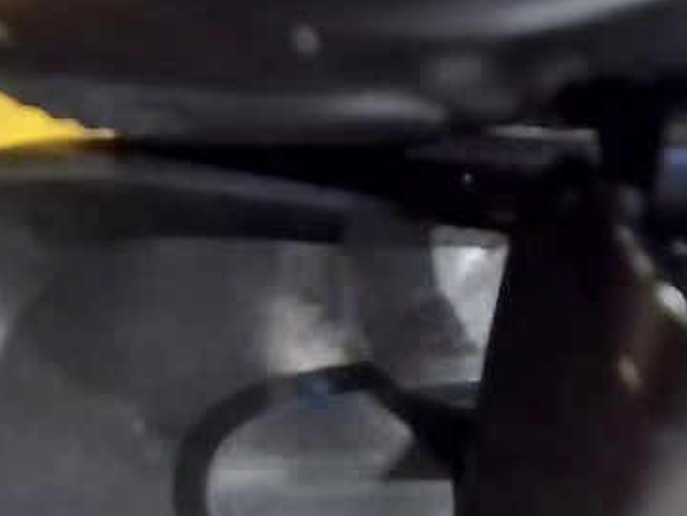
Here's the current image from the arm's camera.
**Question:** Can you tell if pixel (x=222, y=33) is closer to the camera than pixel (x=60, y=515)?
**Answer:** Yep

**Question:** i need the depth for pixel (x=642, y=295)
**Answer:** Approximately 0.046 meters

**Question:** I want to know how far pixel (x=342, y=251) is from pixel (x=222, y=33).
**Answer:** Approximately 0.055 meters

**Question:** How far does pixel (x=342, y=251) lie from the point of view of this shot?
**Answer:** Approximately 0.098 meters

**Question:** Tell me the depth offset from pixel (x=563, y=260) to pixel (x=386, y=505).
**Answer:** Approximately 0.061 meters

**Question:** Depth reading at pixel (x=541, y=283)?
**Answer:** Approximately 0.061 meters

